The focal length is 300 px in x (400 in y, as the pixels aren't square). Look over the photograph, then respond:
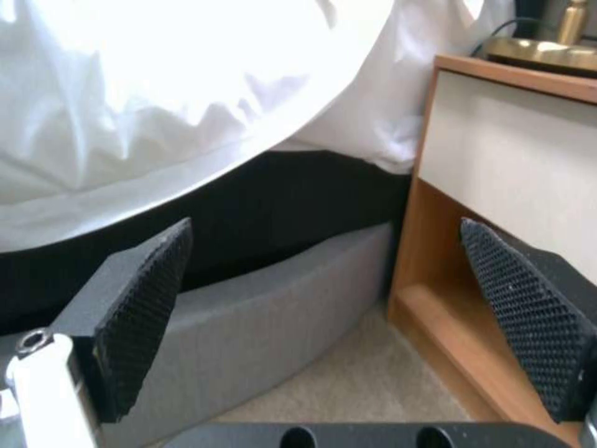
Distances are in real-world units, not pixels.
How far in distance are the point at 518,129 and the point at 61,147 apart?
53.5cm

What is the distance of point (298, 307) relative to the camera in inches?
20.19

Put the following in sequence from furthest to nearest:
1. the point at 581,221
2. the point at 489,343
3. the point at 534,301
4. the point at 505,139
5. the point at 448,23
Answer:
1. the point at 489,343
2. the point at 448,23
3. the point at 505,139
4. the point at 581,221
5. the point at 534,301

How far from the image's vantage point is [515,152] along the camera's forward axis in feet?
1.382

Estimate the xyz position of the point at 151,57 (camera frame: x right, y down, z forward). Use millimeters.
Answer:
(-129, -109, 264)

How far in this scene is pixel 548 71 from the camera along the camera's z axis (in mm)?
427

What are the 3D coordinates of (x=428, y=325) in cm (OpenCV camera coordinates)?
(25.9, 15.4, 60.5)

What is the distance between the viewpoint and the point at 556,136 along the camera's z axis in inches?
14.94

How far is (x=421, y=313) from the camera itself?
628 millimetres

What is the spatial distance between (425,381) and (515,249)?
1.923 ft

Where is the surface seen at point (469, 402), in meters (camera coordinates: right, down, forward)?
(0.313, 0.248, 0.553)

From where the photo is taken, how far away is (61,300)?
1.154 ft

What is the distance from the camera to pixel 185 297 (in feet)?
1.451

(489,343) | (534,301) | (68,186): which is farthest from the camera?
(489,343)

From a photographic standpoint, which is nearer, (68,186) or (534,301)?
(534,301)

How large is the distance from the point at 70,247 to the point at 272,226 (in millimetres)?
255

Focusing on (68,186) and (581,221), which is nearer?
(68,186)

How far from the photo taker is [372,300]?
698 millimetres

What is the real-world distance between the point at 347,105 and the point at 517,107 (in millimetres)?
231

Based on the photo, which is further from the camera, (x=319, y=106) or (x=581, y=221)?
(x=581, y=221)

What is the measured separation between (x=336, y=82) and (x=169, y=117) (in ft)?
0.555

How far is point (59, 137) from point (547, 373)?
0.340 m

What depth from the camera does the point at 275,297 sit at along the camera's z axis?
0.476m
